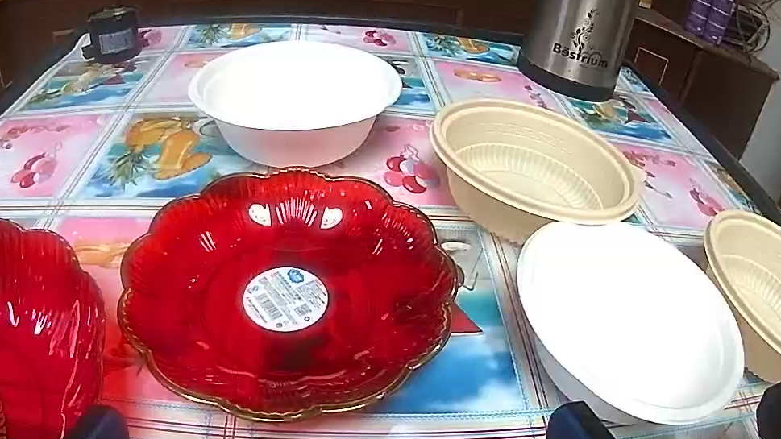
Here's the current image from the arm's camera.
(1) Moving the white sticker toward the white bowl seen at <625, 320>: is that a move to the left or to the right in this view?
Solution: Right.
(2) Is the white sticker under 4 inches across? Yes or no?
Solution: Yes.
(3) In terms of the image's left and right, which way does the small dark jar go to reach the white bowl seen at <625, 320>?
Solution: Right.
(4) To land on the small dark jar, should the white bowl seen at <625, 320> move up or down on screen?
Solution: Up.
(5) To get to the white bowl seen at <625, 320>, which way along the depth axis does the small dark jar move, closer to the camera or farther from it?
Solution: Closer.
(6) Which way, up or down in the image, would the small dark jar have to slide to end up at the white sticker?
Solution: Down.
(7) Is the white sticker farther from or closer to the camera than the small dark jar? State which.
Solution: Closer.
